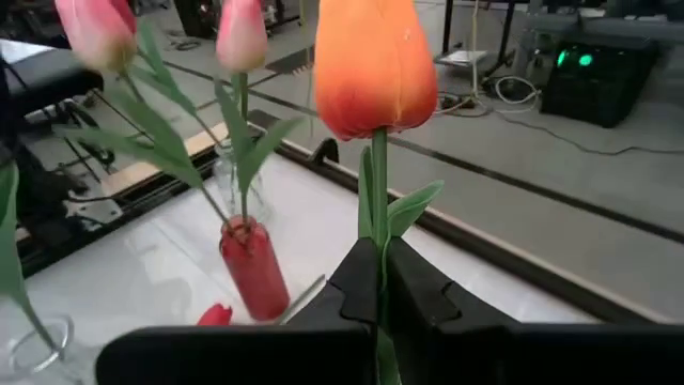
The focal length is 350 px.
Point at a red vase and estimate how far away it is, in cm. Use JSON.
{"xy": [248, 252], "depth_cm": 34.2}
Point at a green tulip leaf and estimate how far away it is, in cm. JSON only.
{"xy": [407, 208], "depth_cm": 11.5}
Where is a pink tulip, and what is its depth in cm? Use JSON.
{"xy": [98, 20], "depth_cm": 19.6}
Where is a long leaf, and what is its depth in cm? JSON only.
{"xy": [103, 138], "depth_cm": 24.3}
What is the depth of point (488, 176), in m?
1.926
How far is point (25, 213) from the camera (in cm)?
47.3
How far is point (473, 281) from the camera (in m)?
0.428
